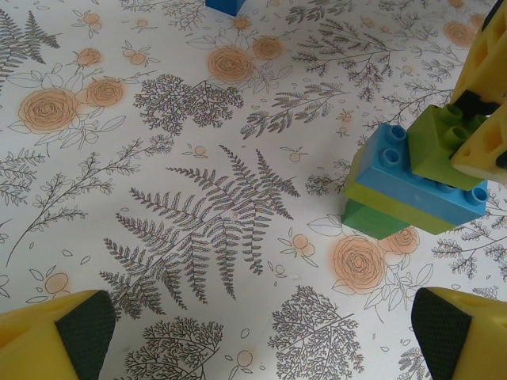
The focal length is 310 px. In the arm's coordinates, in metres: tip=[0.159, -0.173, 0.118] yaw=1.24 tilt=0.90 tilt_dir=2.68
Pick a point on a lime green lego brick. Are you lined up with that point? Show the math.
Lime green lego brick: at (439, 131)
Spot straight below the gripper: (234, 318)
Error right in the picture ≈ 0.084 m
Error up in the picture ≈ 0.074 m
Picture right, in the arm's axes = (cos(yaw), sin(yaw)) = (cos(1.24), sin(1.24)) = (0.325, 0.946)
Picture up, in the arm's axes = (-sin(yaw), cos(yaw)) = (-0.946, 0.325)
Move = error right · picture right + error up · picture up = 0.084 · (0.325, 0.946) + 0.074 · (-0.946, 0.325) = (-0.043, 0.104) m
New position = tip + move = (0.159, -0.173) + (-0.043, 0.104) = (0.116, -0.069) m
Distance to move = √((-0.043)² + 0.104²) = 0.113 m
Lined up (within 0.02 m)? 0.113 ≥ 0.02, so no
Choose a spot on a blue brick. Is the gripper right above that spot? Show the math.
Blue brick: at (386, 173)
Spot straight below the gripper: (234, 318)
Error right in the picture ≈ 0.070 m
Error up in the picture ≈ 0.064 m
Picture right, in the arm's axes = (cos(yaw), sin(yaw)) = (cos(1.24), sin(1.24)) = (0.325, 0.946)
Picture up, in the arm's axes = (-sin(yaw), cos(yaw)) = (-0.946, 0.325)
Move = error right · picture right + error up · picture up = 0.070 · (0.325, 0.946) + 0.064 · (-0.946, 0.325) = (-0.038, 0.087) m
New position = tip + move = (0.159, -0.173) + (-0.038, 0.087) = (0.121, -0.086) m
Distance to move = √((-0.038)² + 0.087²) = 0.095 m
Lined up (within 0.02 m)? 0.095 ≥ 0.02, so no
